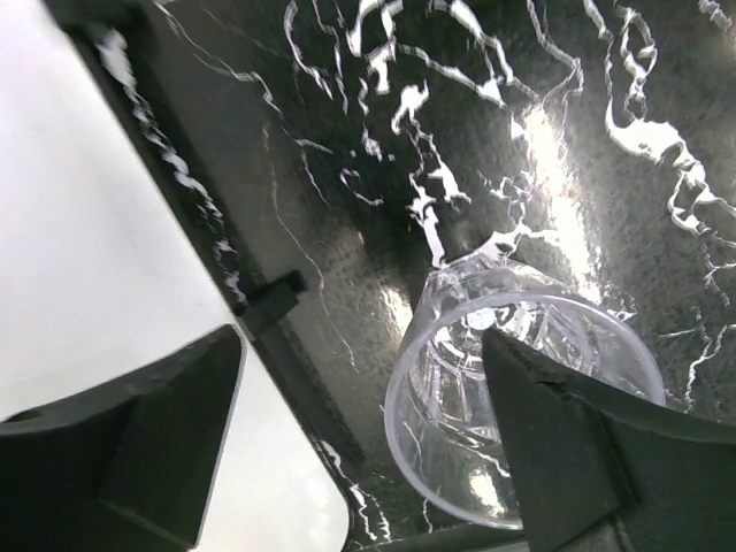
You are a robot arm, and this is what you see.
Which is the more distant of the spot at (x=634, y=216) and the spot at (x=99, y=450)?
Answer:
the spot at (x=634, y=216)
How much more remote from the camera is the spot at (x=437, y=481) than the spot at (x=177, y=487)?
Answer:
about 5.2 cm
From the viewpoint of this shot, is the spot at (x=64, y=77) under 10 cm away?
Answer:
no
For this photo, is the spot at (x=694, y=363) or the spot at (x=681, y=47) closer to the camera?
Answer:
the spot at (x=681, y=47)
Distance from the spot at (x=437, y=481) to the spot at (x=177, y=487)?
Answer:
about 8.7 cm
